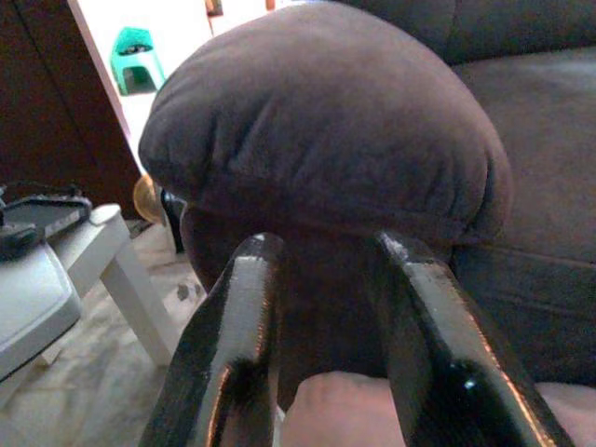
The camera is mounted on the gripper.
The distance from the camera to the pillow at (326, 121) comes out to 21.7 centimeters.
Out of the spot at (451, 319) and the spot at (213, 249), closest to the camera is the spot at (451, 319).
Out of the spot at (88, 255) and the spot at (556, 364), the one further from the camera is the spot at (88, 255).
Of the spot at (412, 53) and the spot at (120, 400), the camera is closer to the spot at (412, 53).
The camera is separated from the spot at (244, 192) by 23.6 centimeters.
